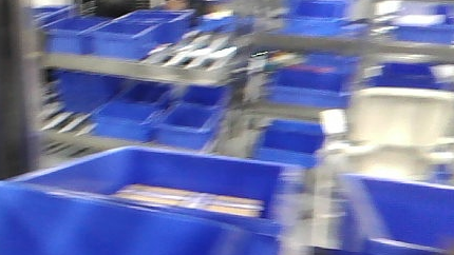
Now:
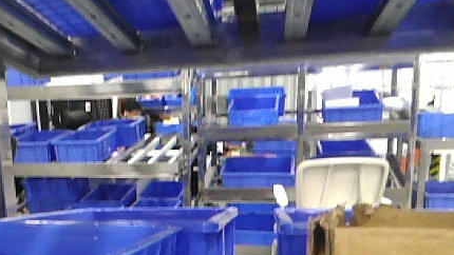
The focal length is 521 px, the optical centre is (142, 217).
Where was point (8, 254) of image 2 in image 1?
[33, 227]
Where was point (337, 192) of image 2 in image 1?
[396, 126]
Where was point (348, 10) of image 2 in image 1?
out of view
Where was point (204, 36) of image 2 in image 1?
out of view
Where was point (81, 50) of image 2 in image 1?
out of view
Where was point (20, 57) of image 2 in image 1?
out of view
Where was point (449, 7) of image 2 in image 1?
out of view
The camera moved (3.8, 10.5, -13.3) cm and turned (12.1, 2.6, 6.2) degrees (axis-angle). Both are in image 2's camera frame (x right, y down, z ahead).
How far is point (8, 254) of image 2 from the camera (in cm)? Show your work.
In image 1: (33, 227)
Lens distortion: small
With the camera's turn undone = (33, 227) rotated by (-12.1, -2.6, -6.2) degrees = (12, 353)
Disparity in y = 353 - 254 = 99 px
Pixels from centre = 353 - 217 = 136 px
Depth = (focal length * move down - pixels from centre * move ahead) / disparity = (521 * 10.5 - 136 * (-13.3)) / 99 = (5470.5 - (-1808.8)) / 99 = 7279.3 / 99 = 73.5 cm
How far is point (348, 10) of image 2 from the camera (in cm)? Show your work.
In image 1: out of view, so can't triangulate
Depth ~ 88.0 cm
